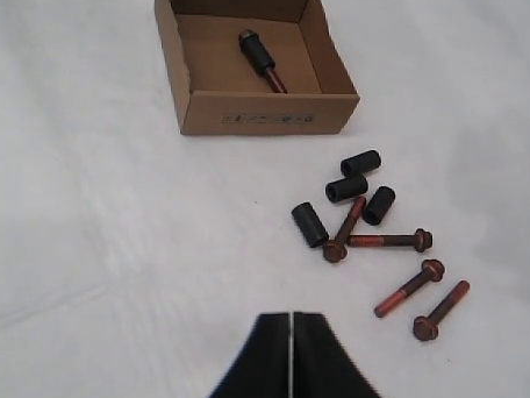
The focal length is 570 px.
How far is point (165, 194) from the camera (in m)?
0.436
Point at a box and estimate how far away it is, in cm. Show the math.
Location: (262, 113)
Edge pixels: (163, 50), (335, 50)
Apparent size = 335 - 163 = 172 px
Real size: about 15.3 cm
Distance = focal length * real size / apparent size = 570 * 15.3 / 172 = 50.7 cm
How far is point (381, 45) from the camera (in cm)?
60.4
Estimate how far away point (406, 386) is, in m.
0.415
